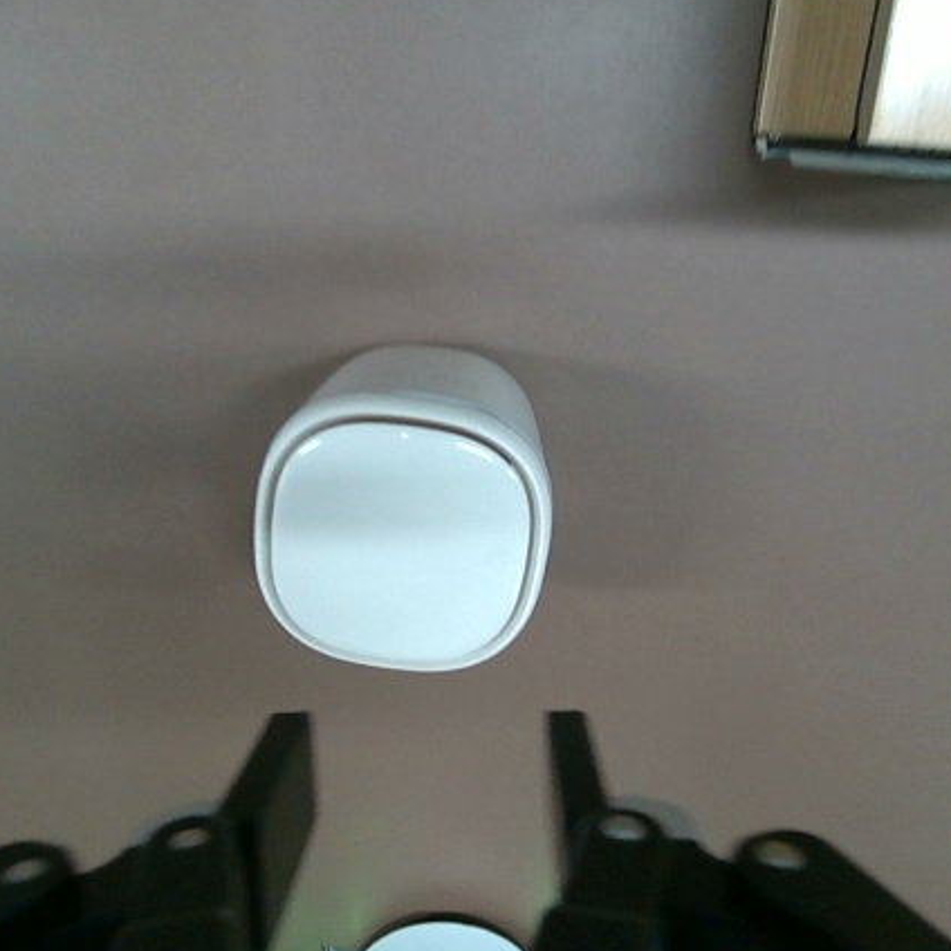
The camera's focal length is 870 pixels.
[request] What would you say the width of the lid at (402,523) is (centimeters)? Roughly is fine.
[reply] 12 centimeters
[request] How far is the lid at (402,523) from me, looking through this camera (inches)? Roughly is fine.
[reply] 15 inches
